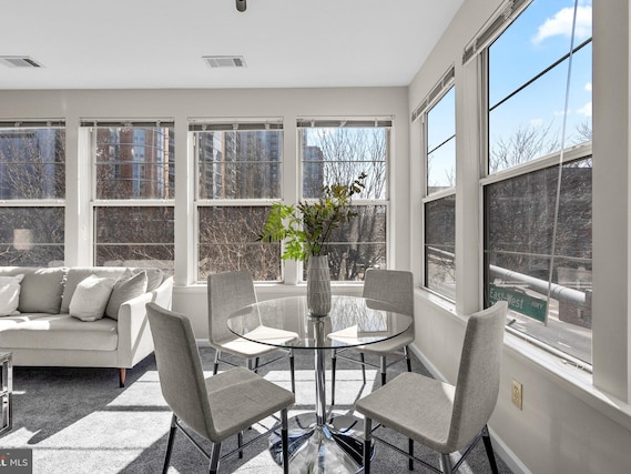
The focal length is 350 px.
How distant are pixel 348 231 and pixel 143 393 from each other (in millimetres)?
2364

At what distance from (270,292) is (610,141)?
118 inches

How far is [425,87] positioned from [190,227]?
8.91 feet

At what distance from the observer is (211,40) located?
277cm

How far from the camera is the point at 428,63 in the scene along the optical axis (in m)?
3.06

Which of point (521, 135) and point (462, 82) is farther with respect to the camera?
point (462, 82)

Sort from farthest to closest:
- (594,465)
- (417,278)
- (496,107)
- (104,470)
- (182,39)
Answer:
(417,278) > (182,39) > (496,107) > (104,470) > (594,465)

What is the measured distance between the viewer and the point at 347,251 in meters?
3.79

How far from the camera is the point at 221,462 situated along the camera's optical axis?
72.0 inches

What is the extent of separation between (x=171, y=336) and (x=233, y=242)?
257 centimetres

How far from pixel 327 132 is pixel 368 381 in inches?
98.6

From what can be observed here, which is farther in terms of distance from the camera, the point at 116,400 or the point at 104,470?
the point at 116,400

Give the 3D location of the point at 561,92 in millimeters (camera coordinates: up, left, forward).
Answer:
(644, -1097, 1575)

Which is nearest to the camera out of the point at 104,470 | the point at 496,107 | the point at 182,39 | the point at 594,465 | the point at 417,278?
the point at 594,465

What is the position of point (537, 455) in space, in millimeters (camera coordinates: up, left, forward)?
(-983, -997, 1587)

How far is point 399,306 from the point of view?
2.55 metres

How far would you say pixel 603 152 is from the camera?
1.26 metres

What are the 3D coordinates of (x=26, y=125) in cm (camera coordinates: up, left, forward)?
(119, 311, 370)

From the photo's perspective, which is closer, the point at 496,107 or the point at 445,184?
the point at 496,107

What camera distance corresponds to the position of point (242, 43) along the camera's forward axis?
111 inches

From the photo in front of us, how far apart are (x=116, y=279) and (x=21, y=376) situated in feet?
3.41

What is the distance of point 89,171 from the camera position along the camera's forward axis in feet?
12.5

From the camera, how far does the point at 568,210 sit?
5.00 ft
